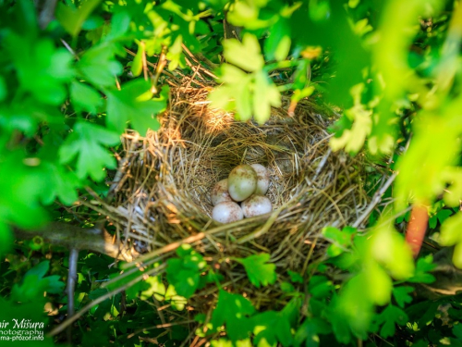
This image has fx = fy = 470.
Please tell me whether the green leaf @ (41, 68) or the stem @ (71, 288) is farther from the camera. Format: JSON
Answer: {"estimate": "stem"}
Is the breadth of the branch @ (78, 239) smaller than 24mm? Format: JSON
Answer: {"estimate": true}
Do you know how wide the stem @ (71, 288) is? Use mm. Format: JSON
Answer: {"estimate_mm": 4}
